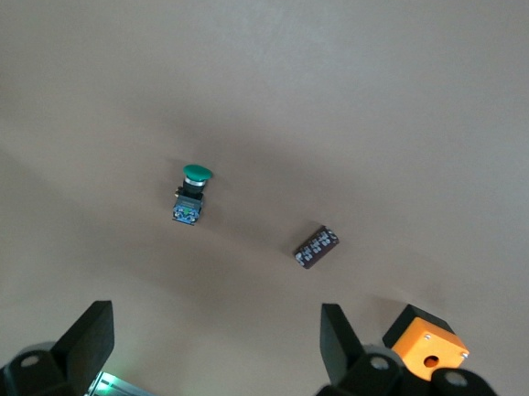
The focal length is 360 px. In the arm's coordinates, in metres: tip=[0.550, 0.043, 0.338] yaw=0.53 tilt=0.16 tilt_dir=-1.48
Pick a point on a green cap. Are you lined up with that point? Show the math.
Green cap: pixel (198, 173)
Going straight down, the gripper lands at: (250, 163)
Gap right in the picture: about -0.068 m
Gap up in the picture: about -0.010 m
Picture right, in the arm's axes = (cos(yaw), sin(yaw)) = (cos(0.53), sin(0.53)) = (0.863, 0.506)
Picture up, in the arm's axes = (-sin(yaw), cos(yaw)) = (-0.506, 0.863)
Move = gap right * picture right + gap up * picture up = -0.068 * (0.863, 0.506) + (-0.010) * (-0.506, 0.863) = (-0.054, -0.043) m
Goal = tip + move = (0.550, 0.043) + (-0.054, -0.043) = (0.496, 0.000) m
Distance to move = sqrt((-0.054)^2 + (-0.043)^2) = 0.069 m
Lined up (within 0.02 m)? 0.069 >= 0.02, so no
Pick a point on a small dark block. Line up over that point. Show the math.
Small dark block: pixel (324, 240)
Going straight down, the gripper lands at: (250, 163)
Gap right in the picture: about 0.103 m
Gap up in the picture: about -0.105 m
Picture right, in the arm's axes = (cos(yaw), sin(yaw)) = (cos(0.53), sin(0.53)) = (0.863, 0.506)
Picture up, in the arm's axes = (-sin(yaw), cos(yaw)) = (-0.506, 0.863)
Move = gap right * picture right + gap up * picture up = 0.103 * (0.863, 0.506) + (-0.105) * (-0.506, 0.863) = (0.142, -0.038) m
Goal = tip + move = (0.550, 0.043) + (0.142, -0.038) = (0.692, 0.005) m
Distance to move = sqrt(0.142^2 + (-0.038)^2) = 0.147 m
Lined up before moving (within 0.02 m)? 0.147 >= 0.02, so no
